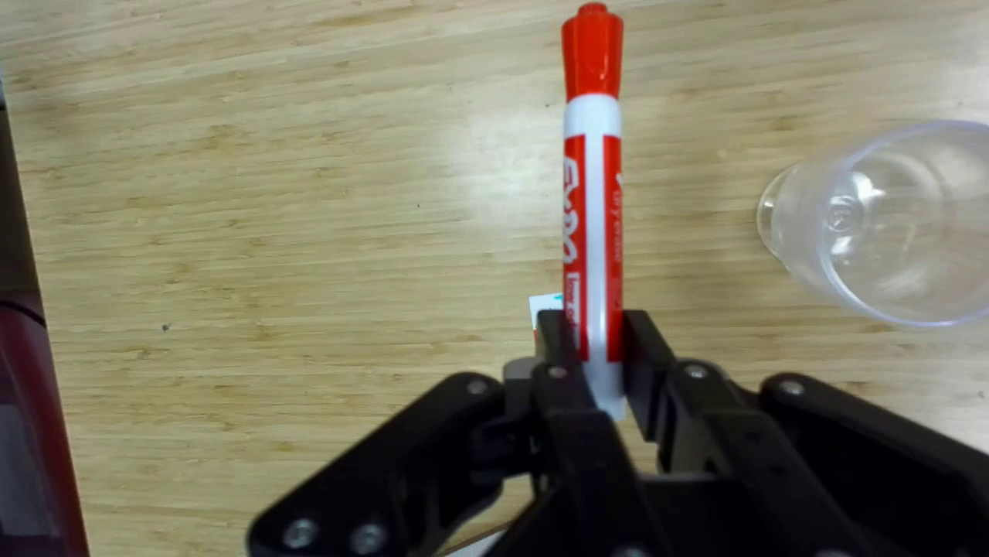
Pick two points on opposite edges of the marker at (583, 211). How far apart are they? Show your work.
Physical size ≈ 1.7 cm
Opposite edges: (563, 211), (621, 211)
Apparent size = 621 - 563 = 58 px
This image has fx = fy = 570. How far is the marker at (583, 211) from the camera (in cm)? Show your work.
Distance = focal length × physical size / apparent size = 570 × 1.7 / 58 = 16.7 cm
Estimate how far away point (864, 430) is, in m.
0.106
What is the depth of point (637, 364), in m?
0.150
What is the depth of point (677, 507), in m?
0.090
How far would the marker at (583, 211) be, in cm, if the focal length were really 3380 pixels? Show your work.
Distance = focal length × physical size / apparent size = 3380 × 1.7 / 58 = 99.1 cm
